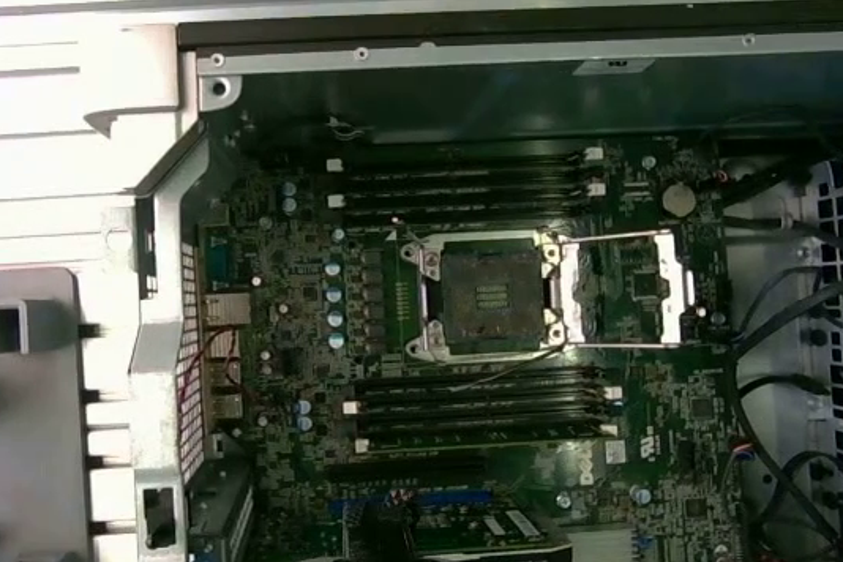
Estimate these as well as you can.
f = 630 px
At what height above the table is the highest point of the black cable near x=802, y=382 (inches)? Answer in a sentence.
The top of the black cable near x=802, y=382 is 1.4 inches above the table.
